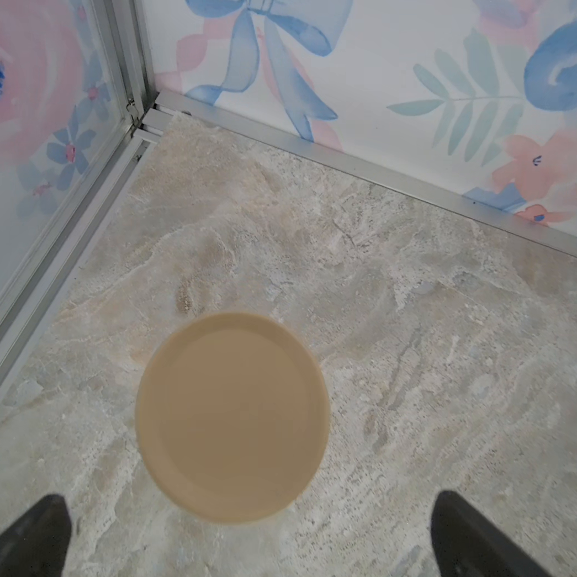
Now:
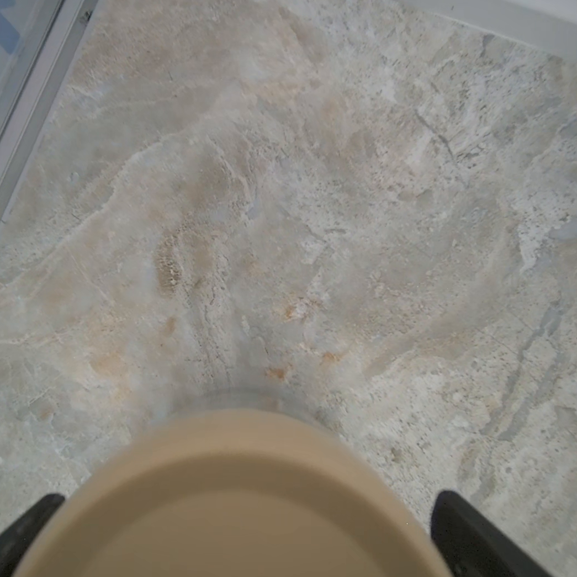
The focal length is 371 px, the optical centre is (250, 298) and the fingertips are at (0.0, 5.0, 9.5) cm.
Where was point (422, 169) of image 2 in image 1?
[337, 251]
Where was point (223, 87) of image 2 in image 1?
[221, 201]
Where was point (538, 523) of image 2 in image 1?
[415, 462]
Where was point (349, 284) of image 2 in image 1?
[295, 313]
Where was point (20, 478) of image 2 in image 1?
[76, 428]
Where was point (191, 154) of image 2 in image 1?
[201, 236]
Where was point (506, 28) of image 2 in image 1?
[383, 181]
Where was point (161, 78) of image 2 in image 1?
[185, 194]
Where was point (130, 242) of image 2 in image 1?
[160, 283]
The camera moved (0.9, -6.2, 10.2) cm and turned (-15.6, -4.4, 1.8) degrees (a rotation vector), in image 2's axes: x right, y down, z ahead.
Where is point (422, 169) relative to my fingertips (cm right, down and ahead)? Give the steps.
Same point in image 1: (337, 251)
Lens distortion: small
Without the rotation = (337, 251) rotated by (15.6, 4.4, -1.8) degrees = (373, 136)
Parallax in x = 373 − 422 = -49 px
Pixels from centre = 373 − 250 = 123 px
Depth = (focal length × move right − pixels from centre × move ahead) ÷ parallax = (371 × 0.9 − 123 × 10.2) ÷ (-49) = (333.9 − 1254.6) ÷ (-49) = -920.7 ÷ (-49) = 18.8 cm
Right of the camera ≈ 8.7 cm
Down from the camera ≈ -6.1 cm
Offset = (right, down, depth) − fingertips = (8.7, -6.1, 18.8) − (0.0, 5.0, 9.5) = (8.7, -11.1, 9.3) cm
Would closing now pinch that exact spot? no
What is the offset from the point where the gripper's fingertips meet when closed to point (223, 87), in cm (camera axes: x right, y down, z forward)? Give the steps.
Same point in image 1: (221, 201)
Lens distortion: small
Without the rotation = (221, 201) rotated by (15.6, 4.4, -1.8) degrees = (243, 83)
Parallax in x = 243 − 223 = 20 px
Pixels from centre = 243 − 250 = -7 px
Depth = (focal length × move right − pixels from centre × move ahead) ÷ parallax = (371 × 0.9 − (-7) × 10.2) ÷ 20 = (333.9 − (-71.4)) ÷ 20 = 405.3 ÷ 20 = 20.3 cm
Right of the camera ≈ -1.4 cm
Down from the camera ≈ -10.9 cm
Offset = (right, down, depth) − fingertips = (-1.4, -10.9, 20.3) − (0.0, 5.0, 9.5) = (-1.4, -15.9, 10.8) cm
Would closing now pinch that exact spot? no
